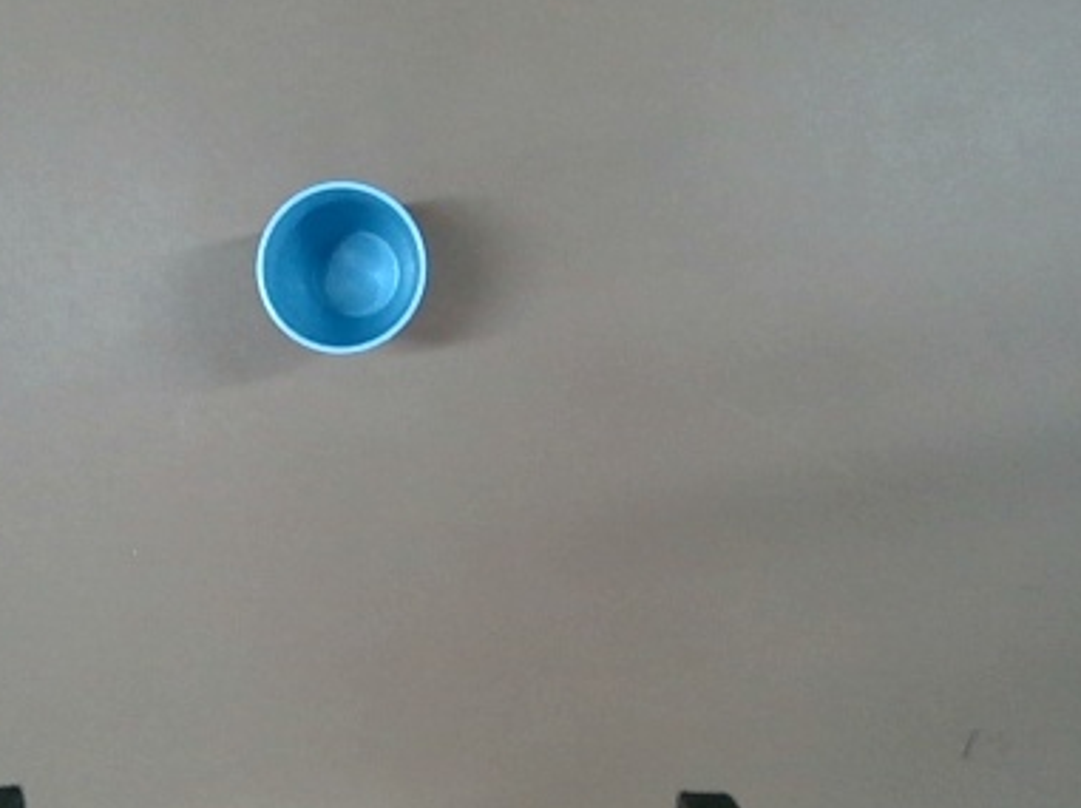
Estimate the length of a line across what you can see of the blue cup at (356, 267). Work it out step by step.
Physical span: about 8.1 cm
Edges: (256, 267), (427, 267)
Span in the image = 427 - 256 = 171 px
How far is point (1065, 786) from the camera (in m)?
0.640
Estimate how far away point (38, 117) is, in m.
0.595
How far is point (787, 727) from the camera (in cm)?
63.6
